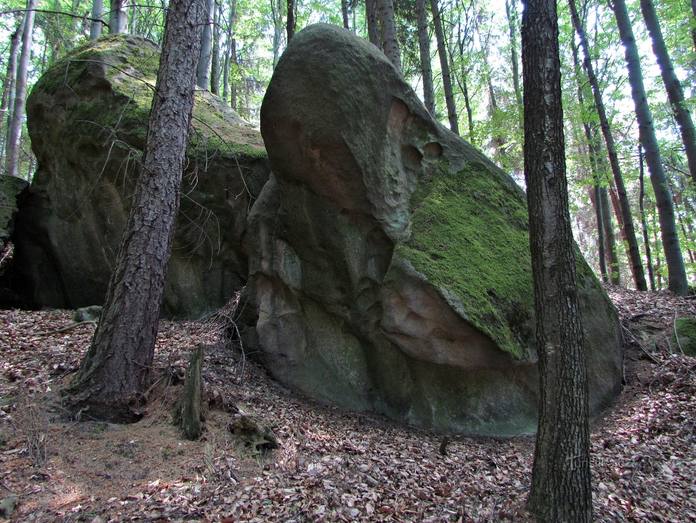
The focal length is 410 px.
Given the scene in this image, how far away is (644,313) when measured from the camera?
284 inches

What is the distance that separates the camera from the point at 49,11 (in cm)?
387

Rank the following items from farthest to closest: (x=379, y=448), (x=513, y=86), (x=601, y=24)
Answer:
1. (x=513, y=86)
2. (x=601, y=24)
3. (x=379, y=448)

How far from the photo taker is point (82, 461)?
11.0ft

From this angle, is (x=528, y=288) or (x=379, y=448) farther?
(x=528, y=288)

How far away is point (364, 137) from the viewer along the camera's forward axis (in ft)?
17.8

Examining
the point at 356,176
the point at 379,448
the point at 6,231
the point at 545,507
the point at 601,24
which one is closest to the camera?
the point at 545,507

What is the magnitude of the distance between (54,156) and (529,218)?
28.3ft

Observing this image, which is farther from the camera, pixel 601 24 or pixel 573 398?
pixel 601 24

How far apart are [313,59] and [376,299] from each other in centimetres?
320

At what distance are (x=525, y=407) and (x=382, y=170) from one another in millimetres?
3661

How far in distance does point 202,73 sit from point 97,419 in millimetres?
10284

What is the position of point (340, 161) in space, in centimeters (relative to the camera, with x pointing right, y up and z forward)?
(-9, 131, 540)

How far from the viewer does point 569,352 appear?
316cm

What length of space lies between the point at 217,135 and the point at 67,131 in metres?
4.24

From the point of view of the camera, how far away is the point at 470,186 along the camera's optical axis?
6293 millimetres

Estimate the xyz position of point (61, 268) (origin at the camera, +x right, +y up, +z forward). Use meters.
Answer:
(-5.59, -0.14, 8.05)

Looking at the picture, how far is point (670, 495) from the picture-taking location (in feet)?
11.7

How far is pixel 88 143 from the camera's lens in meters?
7.48

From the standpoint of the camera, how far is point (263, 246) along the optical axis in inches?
250

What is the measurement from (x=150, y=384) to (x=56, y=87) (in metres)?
6.55

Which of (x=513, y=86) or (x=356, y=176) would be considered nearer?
(x=356, y=176)

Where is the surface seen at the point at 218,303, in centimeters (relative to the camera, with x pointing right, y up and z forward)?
(-245, -80, 780)
